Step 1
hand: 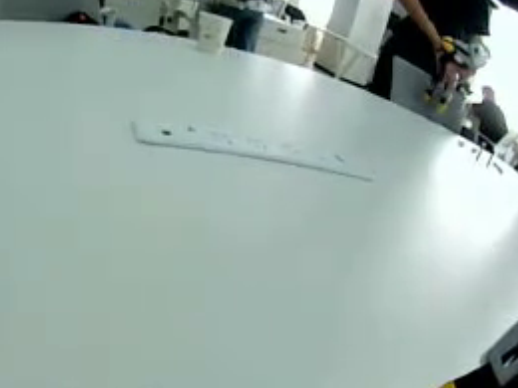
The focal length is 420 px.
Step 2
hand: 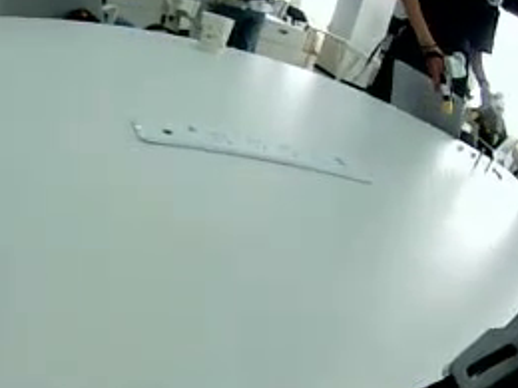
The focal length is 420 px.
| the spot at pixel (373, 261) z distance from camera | 380 mm |
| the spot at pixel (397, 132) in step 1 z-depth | 944 mm |
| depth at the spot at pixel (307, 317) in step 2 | 272 mm |
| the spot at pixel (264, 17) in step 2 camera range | 2975 mm |
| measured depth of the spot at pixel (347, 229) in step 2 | 410 mm |
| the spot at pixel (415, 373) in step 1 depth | 268 mm |
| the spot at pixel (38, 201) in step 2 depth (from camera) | 264 mm |
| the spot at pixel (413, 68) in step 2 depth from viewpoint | 1373 mm |
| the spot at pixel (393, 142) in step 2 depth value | 861 mm |
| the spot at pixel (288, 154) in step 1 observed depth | 508 mm |
